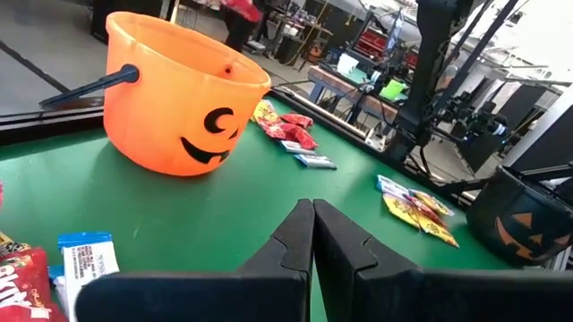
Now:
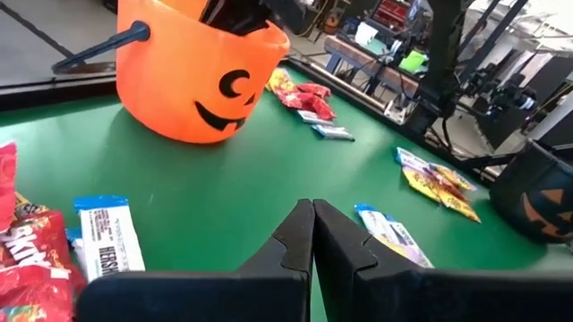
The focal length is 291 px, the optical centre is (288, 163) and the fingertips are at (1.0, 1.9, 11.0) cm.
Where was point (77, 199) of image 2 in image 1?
[60, 236]
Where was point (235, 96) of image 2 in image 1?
[219, 131]
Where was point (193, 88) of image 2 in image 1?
[179, 125]
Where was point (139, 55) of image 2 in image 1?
[127, 95]
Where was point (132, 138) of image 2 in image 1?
[117, 172]
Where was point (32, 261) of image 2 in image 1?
[12, 301]
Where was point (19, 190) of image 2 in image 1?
[2, 228]
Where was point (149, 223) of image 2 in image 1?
[132, 257]
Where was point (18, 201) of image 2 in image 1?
[1, 240]
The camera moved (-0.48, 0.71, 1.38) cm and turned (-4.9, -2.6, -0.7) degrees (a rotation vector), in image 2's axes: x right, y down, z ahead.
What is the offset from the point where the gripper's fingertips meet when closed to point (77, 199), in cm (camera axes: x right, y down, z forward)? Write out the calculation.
Match in image 1: (60, 236)
Lens distortion: small
Corrected for the turn = (60, 236) rotated by (4.9, 2.6, 0.7) degrees = (83, 206)
Shift in y = 206 − 199 = 7 px, too small to triangulate
Estimated depth ≈ 20.1 cm
Right of the camera ≈ -14.8 cm
Down from the camera ≈ 2.5 cm
From the fingertips = (right, down, depth) − fingertips = (-14.8, 2.5, 20.1) − (1.0, 1.9, 11.0) = (-15.8, 0.6, 9.1) cm
Would the fingertips close on that exact spot? no
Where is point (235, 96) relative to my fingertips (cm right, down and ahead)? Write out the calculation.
Match in image 1: (219, 131)
Lens distortion: small
Corrected for the turn = (219, 131) rotated by (4.9, 2.6, 0.7) degrees = (233, 105)
Shift in y = 105 − 96 = 9 px, too small to triangulate
Estimated depth ≈ 28.5 cm
Right of the camera = (x − centre x) × depth / focal length = (235 − 288) × 28.5 / 291 = -5.2 cm
Down from the camera = (y − centre y) × depth / focal length = (96 − 163) × 28.5 / 291 = -6.6 cm
From the fingertips = (right, down, depth) − fingertips = (-5.2, -6.6, 28.5) − (1.0, 1.9, 11.0) = (-6.2, -8.5, 17.5) cm
Would the fingertips close on that exact spot? no
